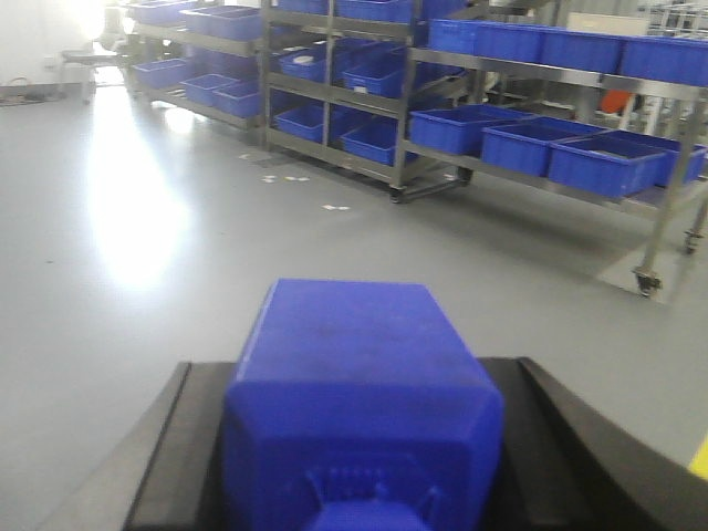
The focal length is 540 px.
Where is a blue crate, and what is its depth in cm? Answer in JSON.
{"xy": [601, 165], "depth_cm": 222.4}
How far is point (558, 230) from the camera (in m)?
2.890
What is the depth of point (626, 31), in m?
2.381
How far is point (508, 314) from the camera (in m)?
2.100
